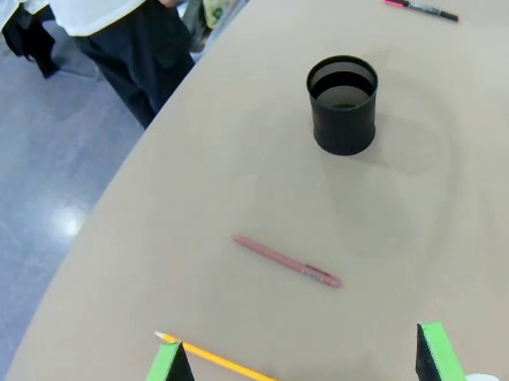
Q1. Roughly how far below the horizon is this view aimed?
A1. ~61°.

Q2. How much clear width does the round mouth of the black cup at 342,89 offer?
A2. ~0.08m.

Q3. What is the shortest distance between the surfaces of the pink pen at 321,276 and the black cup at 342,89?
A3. ~0.14m.

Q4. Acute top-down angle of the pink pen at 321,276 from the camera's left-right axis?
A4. ~30°.

